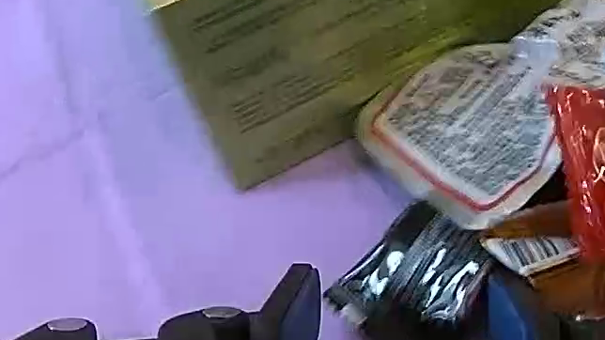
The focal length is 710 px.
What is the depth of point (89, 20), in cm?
27.8
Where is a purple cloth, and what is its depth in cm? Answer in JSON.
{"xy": [35, 165], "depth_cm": 22.1}
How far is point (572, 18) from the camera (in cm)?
17.9
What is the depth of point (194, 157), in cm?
21.2
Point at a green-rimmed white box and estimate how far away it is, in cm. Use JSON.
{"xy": [291, 0], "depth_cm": 16.9}
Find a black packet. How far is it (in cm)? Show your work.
Pixel: (416, 288)
Opposite edges: (376, 246), (472, 329)
Span in the image = √((472 - 376)² + (329 - 246)²) = 127 px
Real span ≈ 2.8 cm
Distance from the camera = focal length · real span / span in the image = 710 · 2.8 / 127 = 15.7 cm
